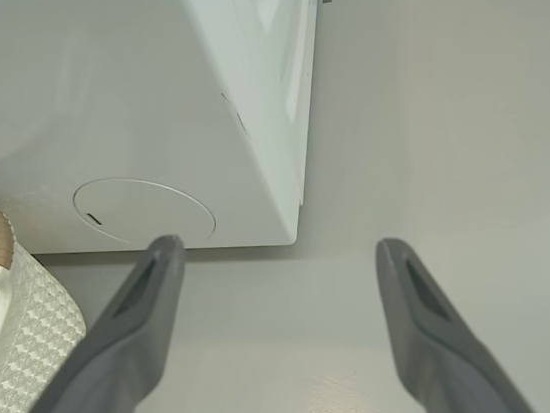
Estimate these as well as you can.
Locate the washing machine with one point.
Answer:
<68, 46>
